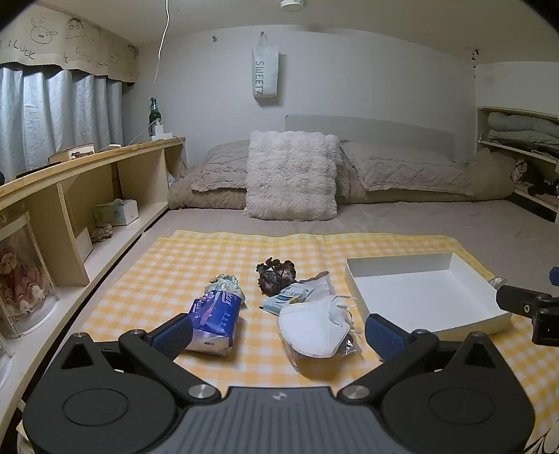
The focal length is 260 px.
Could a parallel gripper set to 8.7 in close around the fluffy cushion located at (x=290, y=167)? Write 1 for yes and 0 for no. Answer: 0
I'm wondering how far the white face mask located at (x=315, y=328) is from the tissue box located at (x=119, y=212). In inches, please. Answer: 32.1 in.
